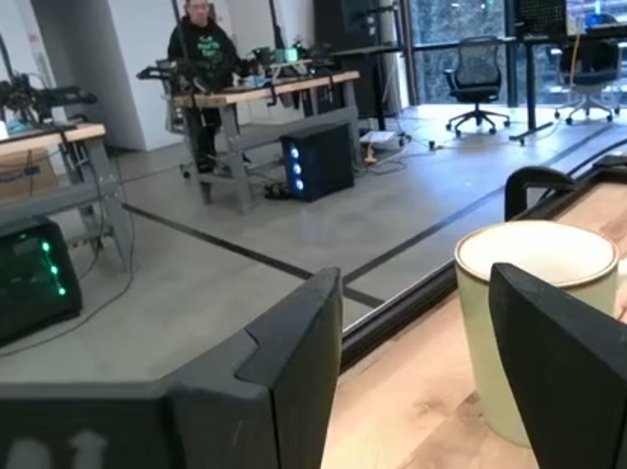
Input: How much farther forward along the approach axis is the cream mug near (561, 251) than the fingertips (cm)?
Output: 17 cm.
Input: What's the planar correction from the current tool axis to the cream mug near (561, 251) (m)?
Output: 0.10 m right, 0.07 m down.
